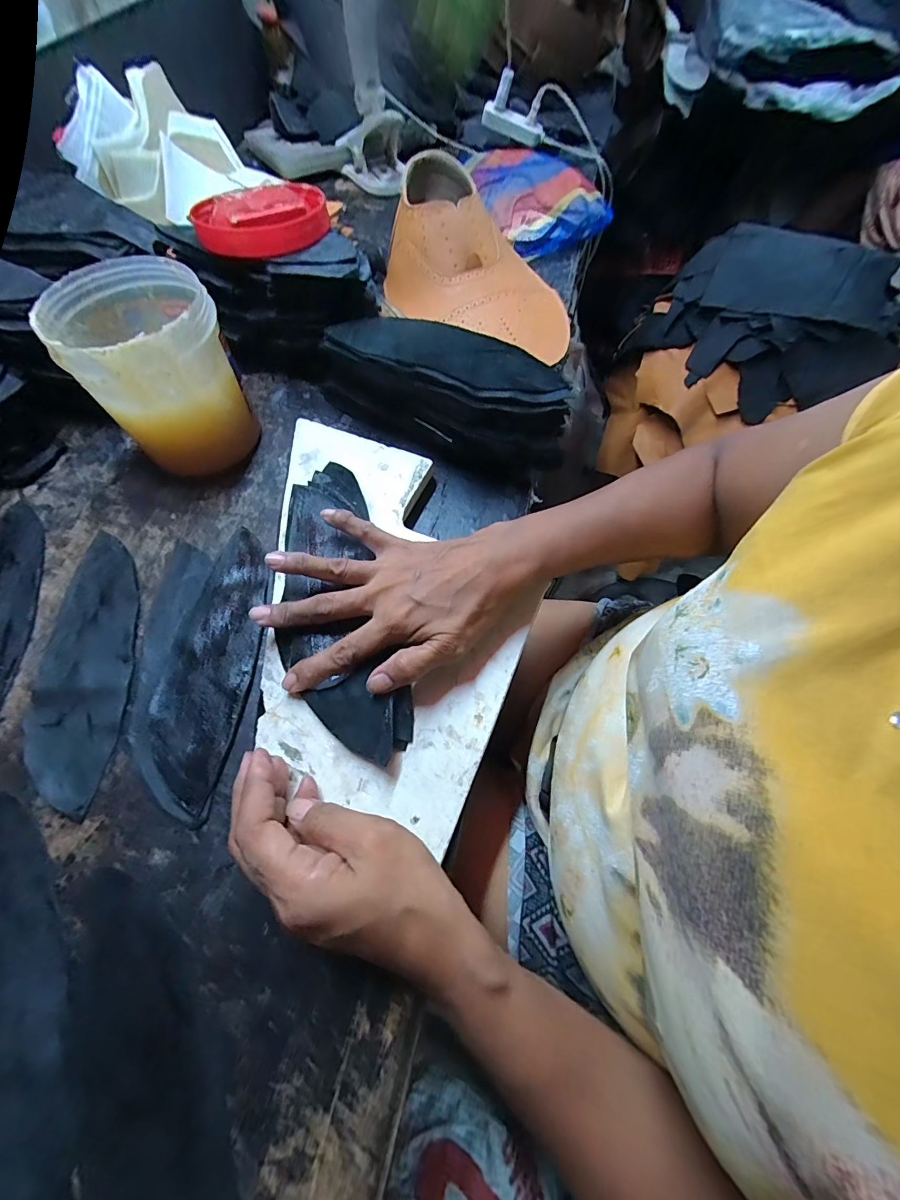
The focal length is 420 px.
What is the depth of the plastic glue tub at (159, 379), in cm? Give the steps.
Edge pixels: (73, 271), (254, 451)
Physical size ≈ 22.5 cm
Size in the image = √((254 − 73)² + (451 − 271)²) = 255 px
Depth = focal length × physical size / size in the image = 420 × 22.5 / 255 = 37.1 cm
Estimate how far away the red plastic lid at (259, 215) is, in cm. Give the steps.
Edge pixels: (196, 238), (327, 208)
Physical size ≈ 12.2 cm
Size in the image = √((327 − 196)² + (238 − 208)²) = 134 px
Depth = focal length × physical size / size in the image = 420 × 12.2 / 134 = 38.2 cm
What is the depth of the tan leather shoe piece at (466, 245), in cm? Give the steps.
Edge pixels: (387, 259), (570, 320)
Physical size ≈ 22.5 cm
Size in the image = √((570 − 387)² + (320 − 259)²) = 193 px
Depth = focal length × physical size / size in the image = 420 × 22.5 / 193 = 49.0 cm
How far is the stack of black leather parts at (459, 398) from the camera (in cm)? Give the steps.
Edge pixels: (322, 337), (562, 440)
Physical size ≈ 24.8 cm
Size in the image = √((562 − 322)² + (440 − 337)²) = 261 px
Depth = focal length × physical size / size in the image = 420 × 24.8 / 261 = 39.9 cm
